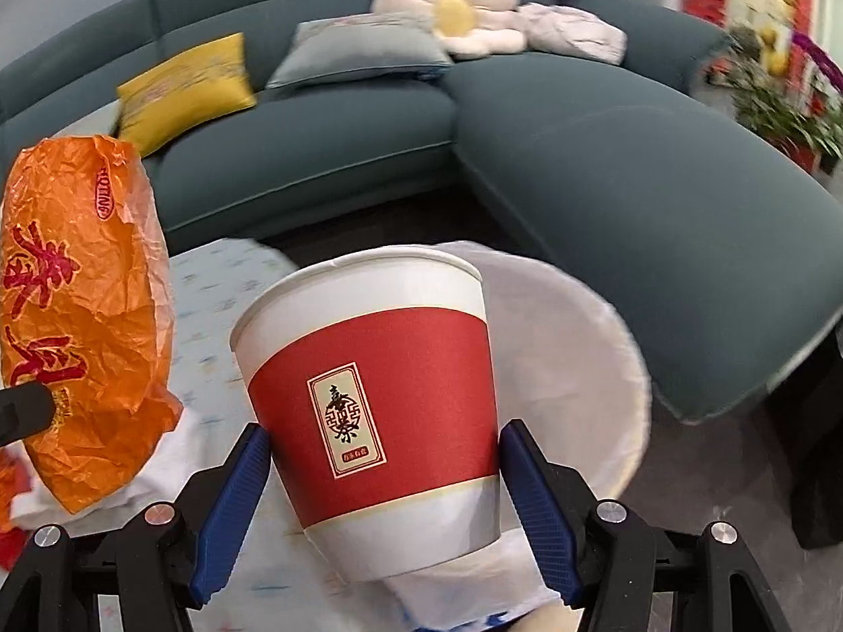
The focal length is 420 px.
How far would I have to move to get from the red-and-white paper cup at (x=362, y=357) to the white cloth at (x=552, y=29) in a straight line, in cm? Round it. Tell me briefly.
Somewhere around 139 cm.
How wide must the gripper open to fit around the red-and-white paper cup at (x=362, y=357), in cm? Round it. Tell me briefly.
It measures about 7 cm.
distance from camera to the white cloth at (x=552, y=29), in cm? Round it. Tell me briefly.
Maybe 99 cm.
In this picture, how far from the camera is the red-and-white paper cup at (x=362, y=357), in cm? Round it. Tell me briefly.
It's roughly 11 cm from the lens.
